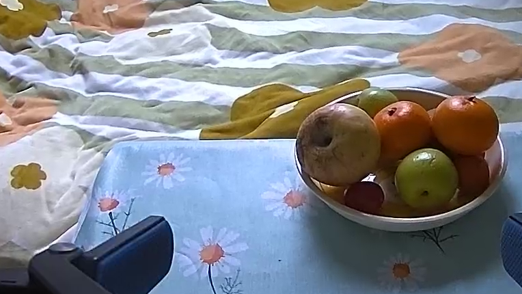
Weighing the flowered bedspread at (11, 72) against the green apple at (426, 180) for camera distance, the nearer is the green apple.
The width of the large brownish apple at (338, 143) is 7.1 cm.
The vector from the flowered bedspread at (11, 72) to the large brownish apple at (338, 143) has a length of 96.8 cm.
